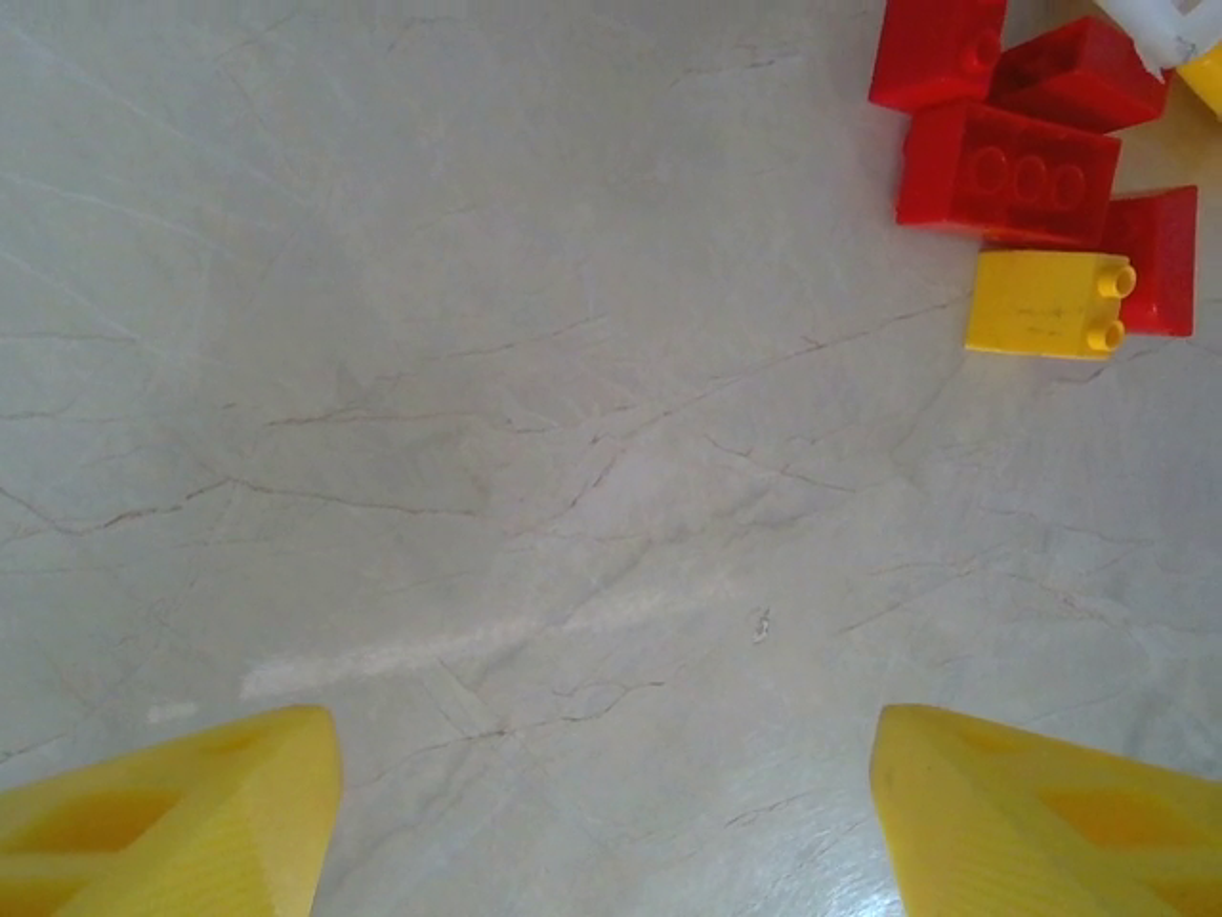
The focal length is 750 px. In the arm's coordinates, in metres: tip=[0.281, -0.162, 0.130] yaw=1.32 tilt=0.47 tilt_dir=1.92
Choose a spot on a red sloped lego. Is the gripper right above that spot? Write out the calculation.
Red sloped lego: pixel (940, 48)
Spot straight below the gripper: (434, 518)
Gap right in the image ≈ 0.130 m
Gap up in the image ≈ 0.119 m
Image right, in the arm's axes = (cos(yaw), sin(yaw)) = (cos(1.32), sin(1.32)) = (0.248, 0.969)
Image up, in the arm's axes = (-sin(yaw), cos(yaw)) = (-0.969, 0.248)
Move = gap right × image right + gap up × image up = 0.130 × (0.248, 0.969) + 0.119 × (-0.969, 0.248) = (-0.083, 0.155) m
Target = tip + move = (0.281, -0.162) + (-0.083, 0.155) = (0.198, -0.007) m
Distance to move = √((-0.083)² + 0.155²) = 0.176 m
Lined up (within 0.02 m)? 0.176 ≥ 0.02, so no
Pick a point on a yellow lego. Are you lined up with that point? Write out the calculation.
Yellow lego: pixel (1041, 304)
Spot straight below the gripper: (434, 518)
Gap right in the image ≈ 0.182 m
Gap up in the image ≈ 0.054 m
Image right, in the arm's axes = (cos(yaw), sin(yaw)) = (cos(1.32), sin(1.32)) = (0.248, 0.969)
Image up, in the arm's axes = (-sin(yaw), cos(yaw)) = (-0.969, 0.248)
Move = gap right × image right + gap up × image up = 0.182 × (0.248, 0.969) + 0.054 × (-0.969, 0.248) = (-0.007, 0.190) m
Target = tip + move = (0.281, -0.162) + (-0.007, 0.190) = (0.274, 0.028) m
Distance to move = √((-0.007)² + 0.190²) = 0.190 m
Lined up (within 0.02 m)? 0.190 ≥ 0.02, so no
